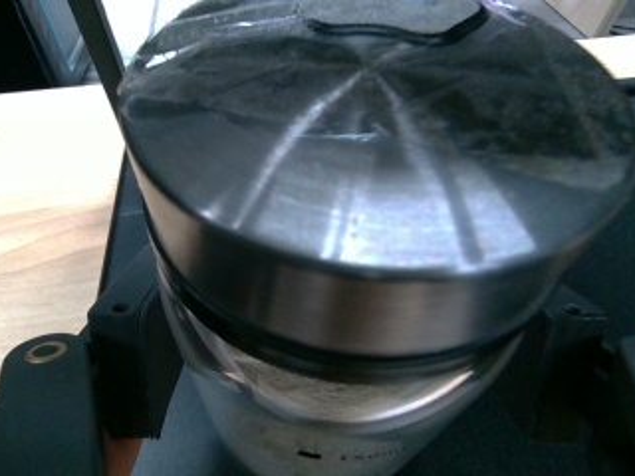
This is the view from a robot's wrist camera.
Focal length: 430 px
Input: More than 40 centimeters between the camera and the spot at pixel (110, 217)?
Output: nope
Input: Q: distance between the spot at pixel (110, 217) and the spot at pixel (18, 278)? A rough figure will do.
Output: roughly 4 centimeters
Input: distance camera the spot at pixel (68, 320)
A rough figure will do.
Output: roughly 15 centimeters
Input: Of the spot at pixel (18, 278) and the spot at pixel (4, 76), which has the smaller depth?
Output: the spot at pixel (18, 278)
